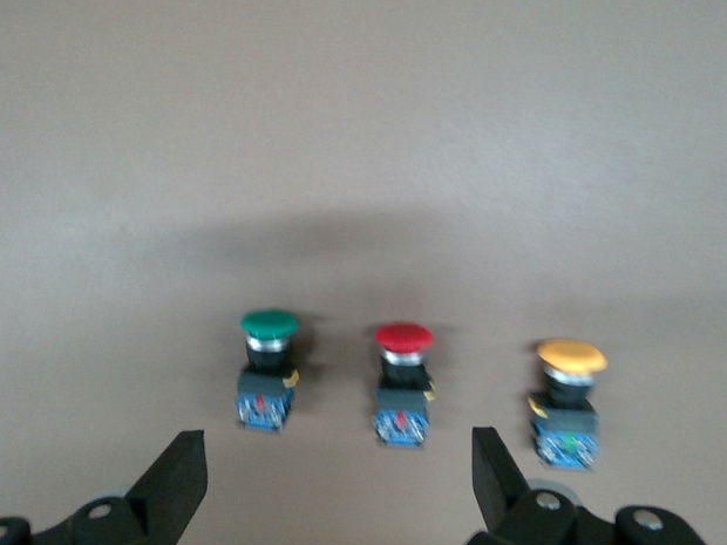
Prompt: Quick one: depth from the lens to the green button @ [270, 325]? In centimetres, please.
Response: 31 cm

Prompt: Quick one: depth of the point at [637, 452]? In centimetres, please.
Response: 31 cm

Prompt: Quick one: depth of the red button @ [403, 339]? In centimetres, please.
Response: 30 cm

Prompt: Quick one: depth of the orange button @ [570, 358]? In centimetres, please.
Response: 29 cm

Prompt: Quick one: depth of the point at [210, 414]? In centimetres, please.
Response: 35 cm

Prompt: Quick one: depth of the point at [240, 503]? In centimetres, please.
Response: 35 cm

